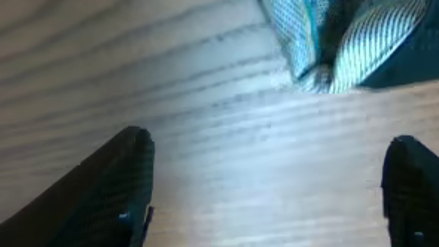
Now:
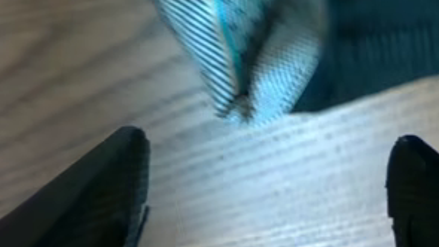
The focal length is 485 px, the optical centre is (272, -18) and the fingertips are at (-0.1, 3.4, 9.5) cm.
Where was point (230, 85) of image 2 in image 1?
[307, 54]
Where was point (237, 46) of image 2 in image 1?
[315, 21]
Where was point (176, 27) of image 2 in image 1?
out of view
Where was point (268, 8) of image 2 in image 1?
out of view
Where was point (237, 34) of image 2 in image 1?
[316, 10]
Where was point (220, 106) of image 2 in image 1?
[297, 72]
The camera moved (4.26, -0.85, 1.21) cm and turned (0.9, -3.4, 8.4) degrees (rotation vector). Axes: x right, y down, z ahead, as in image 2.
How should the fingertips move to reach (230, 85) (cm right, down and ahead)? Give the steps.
Match in image 1: (307, 54)
Lens distortion: small
Corrected for the turn = (307, 54) rotated by (-0.9, 3.4, -8.4) degrees = (347, 54)
Shift in x = 347 − 230 = 117 px
Pixels from centre = 347 − 272 = 75 px
Depth = (focal length × move right − pixels from centre × move ahead) ÷ shift = (485 × 4.26 − 75 × 1.21) ÷ 117 = (2066.1 − 90.75) ÷ 117 = 1975.35 ÷ 117 = 16.9 cm
Right of the camera = (x − centre x) × depth ÷ focal length = (230 − 272) × 16.9 ÷ 485 = -1.5 cm
Down from the camera = (y − centre y) × depth ÷ focal length = (85 − (-18)) × 16.9 ÷ 485 = 3.6 cm
Offset = (right, down, depth) − fingertips = (-1.5, 3.6, 16.9) − (-0.1, 3.4, 9.5) = (-1.4, 0.2, 7.4) cm
Between the fingers? no
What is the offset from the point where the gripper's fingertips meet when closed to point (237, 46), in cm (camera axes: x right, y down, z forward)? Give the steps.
Match in image 1: (315, 21)
Lens distortion: small
Corrected for the turn = (315, 21) rotated by (-0.9, 3.4, -8.4) degrees = (350, 20)
Shift in x = 350 − 237 = 113 px
Pixels from centre = 350 − 272 = 78 px
Depth = (focal length × move right − pixels from centre × move ahead) ÷ shift = (485 × 4.26 − 78 × 1.21) ÷ 113 = (2066.1 − 94.38) ÷ 113 = 1971.72 ÷ 113 = 17.4 cm
Right of the camera = (x − centre x) × depth ÷ focal length = (237 − 272) × 17.4 ÷ 485 = -1.3 cm
Down from the camera = (y − centre y) × depth ÷ focal length = (46 − (-18)) × 17.4 ÷ 485 = 2.3 cm
Offset = (right, down, depth) − fingertips = (-1.3, 2.3, 17.4) − (-0.1, 3.4, 9.5) = (-1.2, -1.1, 7.9) cm
Between the fingers? no
